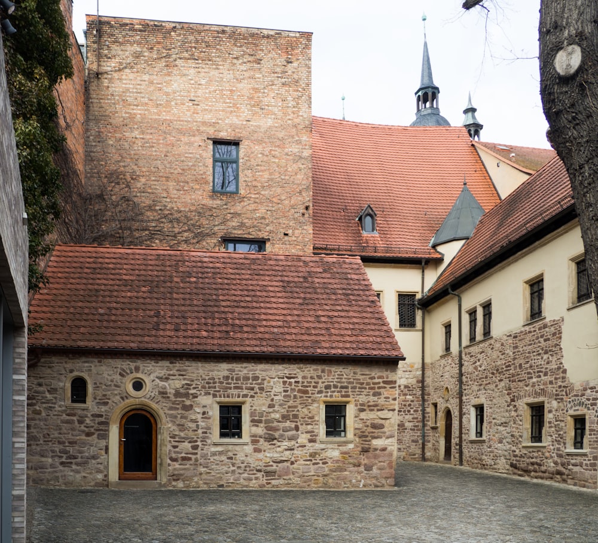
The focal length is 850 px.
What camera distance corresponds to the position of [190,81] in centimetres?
2298

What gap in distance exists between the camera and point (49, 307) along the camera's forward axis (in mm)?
16234

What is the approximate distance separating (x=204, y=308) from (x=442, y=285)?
940 cm

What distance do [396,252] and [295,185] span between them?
4527 millimetres

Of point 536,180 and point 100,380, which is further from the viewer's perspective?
point 536,180

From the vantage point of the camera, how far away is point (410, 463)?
24.1m

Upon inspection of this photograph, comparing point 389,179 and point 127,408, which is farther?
point 389,179

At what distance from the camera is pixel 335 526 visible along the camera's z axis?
1095cm

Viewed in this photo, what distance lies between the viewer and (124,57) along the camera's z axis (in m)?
22.7

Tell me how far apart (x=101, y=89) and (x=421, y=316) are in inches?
456

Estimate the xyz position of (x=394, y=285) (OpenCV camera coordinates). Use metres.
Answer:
(2.93, 0.43, 26.09)

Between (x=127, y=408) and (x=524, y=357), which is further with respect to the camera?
(x=524, y=357)

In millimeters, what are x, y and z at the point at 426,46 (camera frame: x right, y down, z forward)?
(6963, -12304, 46469)

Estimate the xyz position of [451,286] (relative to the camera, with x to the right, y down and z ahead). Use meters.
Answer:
(4.19, 0.40, 23.38)

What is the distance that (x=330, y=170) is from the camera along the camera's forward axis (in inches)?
1118

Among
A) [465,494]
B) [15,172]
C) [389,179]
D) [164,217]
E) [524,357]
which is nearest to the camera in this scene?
[15,172]

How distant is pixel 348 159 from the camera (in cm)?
2920

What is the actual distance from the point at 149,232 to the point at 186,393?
295 inches

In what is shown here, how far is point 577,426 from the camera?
16.3m

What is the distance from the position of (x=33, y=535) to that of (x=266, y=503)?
4391 millimetres

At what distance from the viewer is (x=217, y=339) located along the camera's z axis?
1614 centimetres

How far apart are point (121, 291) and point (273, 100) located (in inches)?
339

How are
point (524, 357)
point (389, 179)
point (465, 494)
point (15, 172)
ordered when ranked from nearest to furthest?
point (15, 172), point (465, 494), point (524, 357), point (389, 179)
